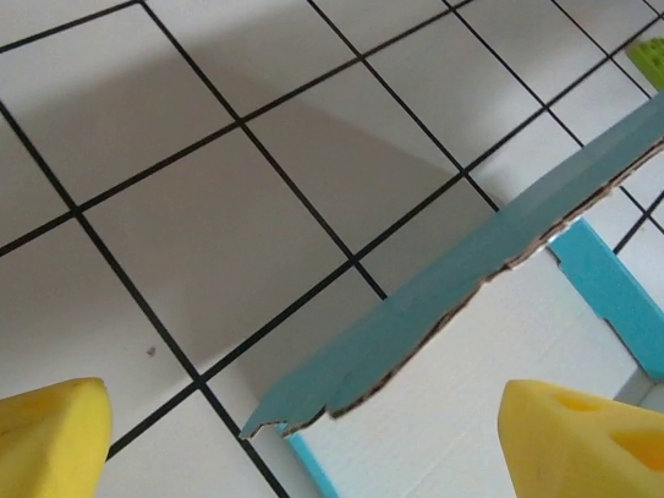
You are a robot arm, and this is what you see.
Query: how far away is the paper box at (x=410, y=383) from the camera in this shot
Tell me briefly.
Result: The depth is 241 millimeters.
Query: How do I reposition the tool tip sideways and up or down so it's aimed at the green scrap? Tell me briefly.
Result: Correction is 287 millimeters right and 18 millimeters up.
Query: How far does the hand need to go straight ahead to be even with the green scrap? Tell me briefly.
Result: 335 millimeters or so.
Query: Sideways, where's the paper box compared to the fingertips? Tell me briefly.
Result: Something like 54 millimeters right.
